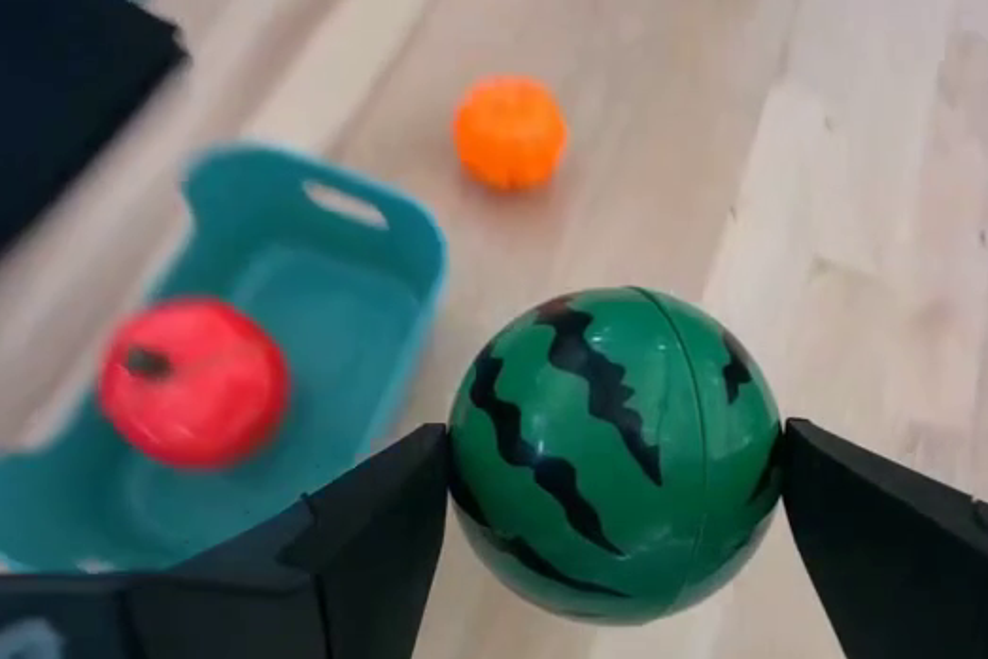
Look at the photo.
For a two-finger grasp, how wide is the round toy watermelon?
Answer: 4.9 cm.
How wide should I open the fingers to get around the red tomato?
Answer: 5.8 cm.
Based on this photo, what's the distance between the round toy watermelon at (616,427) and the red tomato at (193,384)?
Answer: 16.3 cm.
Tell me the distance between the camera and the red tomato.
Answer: 19.3 cm.
